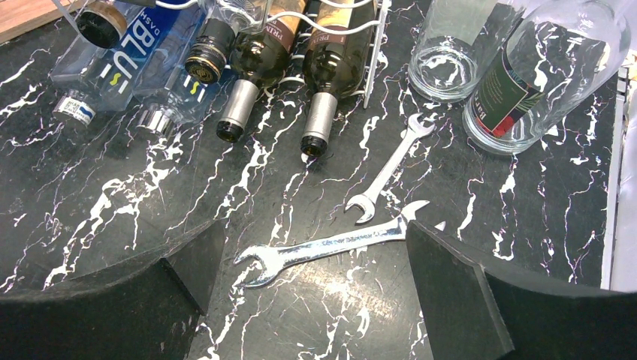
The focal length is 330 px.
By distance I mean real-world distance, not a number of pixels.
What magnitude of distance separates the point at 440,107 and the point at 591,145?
0.634ft

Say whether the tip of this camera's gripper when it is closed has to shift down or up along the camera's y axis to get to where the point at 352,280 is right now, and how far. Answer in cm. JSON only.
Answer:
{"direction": "down", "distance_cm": 8.1}

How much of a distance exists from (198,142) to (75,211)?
15.2 cm

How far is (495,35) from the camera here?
34.0 centimetres

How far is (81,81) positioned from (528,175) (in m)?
0.514

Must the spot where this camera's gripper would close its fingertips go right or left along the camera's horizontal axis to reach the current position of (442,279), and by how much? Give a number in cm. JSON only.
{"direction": "right", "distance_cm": 4.2}

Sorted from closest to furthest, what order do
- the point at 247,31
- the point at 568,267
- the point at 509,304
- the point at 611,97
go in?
the point at 509,304, the point at 247,31, the point at 568,267, the point at 611,97

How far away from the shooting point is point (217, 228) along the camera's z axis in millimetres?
140

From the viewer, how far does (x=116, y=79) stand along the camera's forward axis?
14.48 inches

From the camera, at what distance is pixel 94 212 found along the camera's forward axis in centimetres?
35.7

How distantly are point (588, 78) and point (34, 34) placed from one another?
68.5cm

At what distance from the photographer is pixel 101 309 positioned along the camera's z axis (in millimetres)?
65

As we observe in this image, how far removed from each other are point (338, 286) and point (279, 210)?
10.3 centimetres

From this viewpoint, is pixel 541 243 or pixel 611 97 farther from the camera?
pixel 611 97

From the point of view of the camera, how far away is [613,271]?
341 millimetres

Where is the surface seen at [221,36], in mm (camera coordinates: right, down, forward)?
(-82, -123, 270)

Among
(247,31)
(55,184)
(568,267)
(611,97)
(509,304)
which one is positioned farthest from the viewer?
(611,97)

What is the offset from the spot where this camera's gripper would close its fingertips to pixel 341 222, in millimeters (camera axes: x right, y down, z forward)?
(26, 24, 210)

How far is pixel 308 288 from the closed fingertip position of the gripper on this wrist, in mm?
200

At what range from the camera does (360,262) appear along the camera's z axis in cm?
34.0

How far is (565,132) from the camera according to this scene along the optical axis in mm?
415

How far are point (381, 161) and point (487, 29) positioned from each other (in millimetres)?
175

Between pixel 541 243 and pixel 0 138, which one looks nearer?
pixel 541 243

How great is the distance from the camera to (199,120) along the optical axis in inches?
15.54

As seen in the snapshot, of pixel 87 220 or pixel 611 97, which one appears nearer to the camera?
pixel 87 220

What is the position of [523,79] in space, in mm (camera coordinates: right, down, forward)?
(193, -98, 304)

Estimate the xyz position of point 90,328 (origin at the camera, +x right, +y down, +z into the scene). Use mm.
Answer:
(-44, 28, 62)
